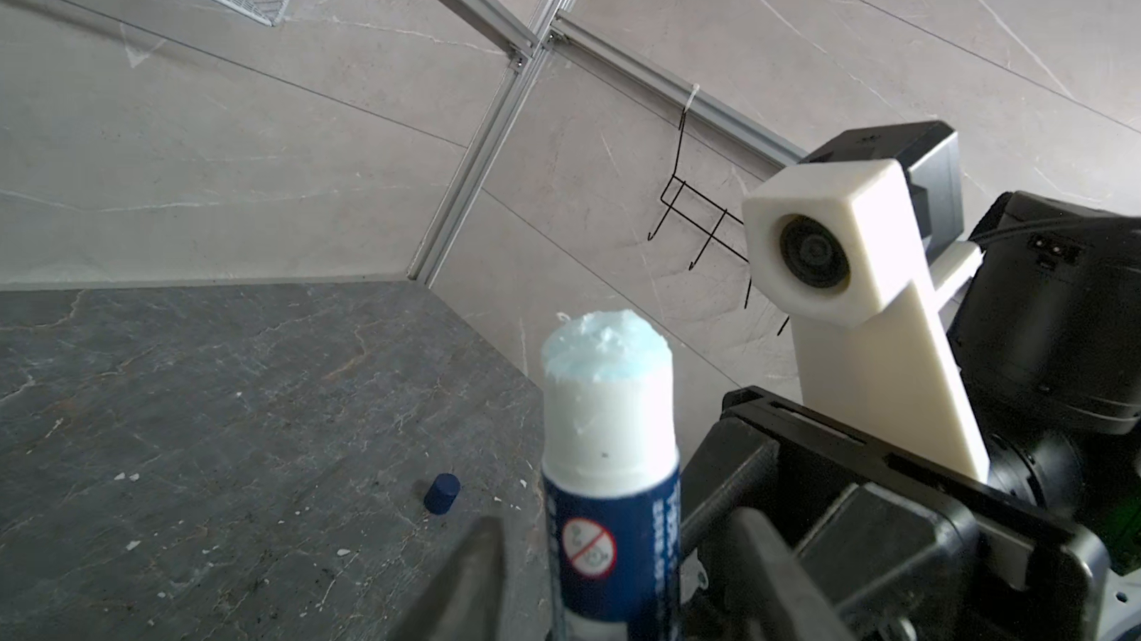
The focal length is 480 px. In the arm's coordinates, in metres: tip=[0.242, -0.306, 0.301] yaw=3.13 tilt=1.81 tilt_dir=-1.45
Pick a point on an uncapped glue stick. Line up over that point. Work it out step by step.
Uncapped glue stick: pixel (611, 498)
Going straight down, the gripper lands: below the image
Error right in the image ≈ -0.011 m
Error up in the image ≈ -0.014 m (measured parallel to the ground, though from here the point appears above the landing spot)
Image right, in the arm's axes = (cos(yaw), sin(yaw)) = (cos(3.13), sin(3.13)) = (-1.000, 0.012)
Image up, in the arm's axes = (-sin(yaw), cos(yaw)) = (-0.012, -1.000)
Move = error right × image right + error up × image up = -0.011 × (-1.000, 0.012) + (-0.014) × (-0.012, -1.000) = (0.011, 0.014) m
Target = tip + move = (0.242, -0.306) + (0.011, 0.014) = (0.253, -0.292) m
Distance to move = √(0.011² + 0.014²) = 0.018 m
Already lined up (within 0.02 m)? 0.018 < 0.02, so yes
